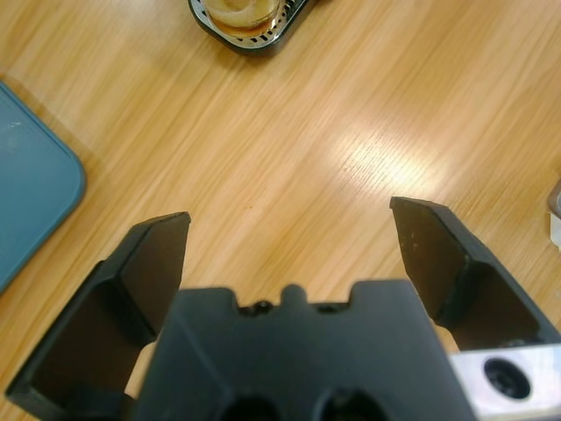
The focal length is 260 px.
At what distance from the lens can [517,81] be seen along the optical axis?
24.1cm

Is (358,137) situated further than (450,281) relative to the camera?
Yes

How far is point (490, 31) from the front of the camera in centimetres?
23.7

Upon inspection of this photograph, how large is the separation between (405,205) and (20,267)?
1.011 ft

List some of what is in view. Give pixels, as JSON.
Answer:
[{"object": "glass", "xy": [238, 13]}]

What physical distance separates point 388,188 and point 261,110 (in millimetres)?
135

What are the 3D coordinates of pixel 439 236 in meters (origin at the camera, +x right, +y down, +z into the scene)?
(0.050, 0.003, 0.085)

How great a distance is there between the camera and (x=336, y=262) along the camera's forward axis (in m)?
0.242

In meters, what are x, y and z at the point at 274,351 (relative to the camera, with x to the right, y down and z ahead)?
(-0.002, 0.022, 0.046)

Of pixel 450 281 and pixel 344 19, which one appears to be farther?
pixel 344 19

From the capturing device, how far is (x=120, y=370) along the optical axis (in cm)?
7.5

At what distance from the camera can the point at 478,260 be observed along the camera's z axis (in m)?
0.070

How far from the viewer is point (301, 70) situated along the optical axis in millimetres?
232

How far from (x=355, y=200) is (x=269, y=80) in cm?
13.2

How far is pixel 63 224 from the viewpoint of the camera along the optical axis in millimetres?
229

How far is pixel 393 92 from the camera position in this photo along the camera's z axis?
0.237 metres

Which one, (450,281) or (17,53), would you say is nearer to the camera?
(450,281)

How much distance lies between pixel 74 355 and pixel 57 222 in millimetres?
220
